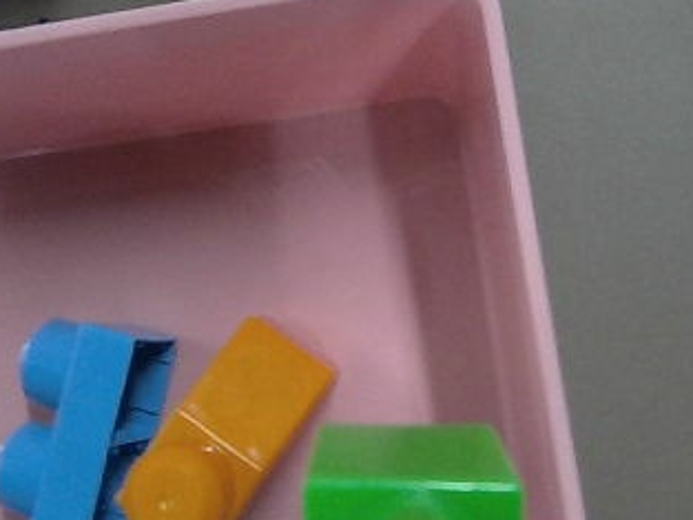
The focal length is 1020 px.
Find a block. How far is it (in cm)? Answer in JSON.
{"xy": [240, 419], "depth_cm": 31.8}
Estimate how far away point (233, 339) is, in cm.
32.6
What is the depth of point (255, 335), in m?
0.326
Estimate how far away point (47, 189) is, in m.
0.352
